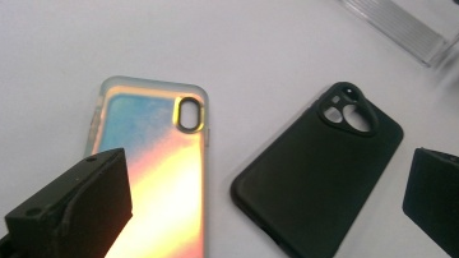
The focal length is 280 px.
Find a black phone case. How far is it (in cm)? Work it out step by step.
Position in the image: (301, 189)
Edge pixels: (285, 133), (361, 208)
Size in the image = sqrt((361 - 285)**2 + (208 - 133)**2) = 107 px
Real size ~ 7.5 cm
Depth = focal length * real size / size in the image = 280 * 7.5 / 107 = 19.6 cm
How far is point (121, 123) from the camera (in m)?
0.187
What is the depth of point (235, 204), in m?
0.180
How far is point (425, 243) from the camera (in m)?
0.204
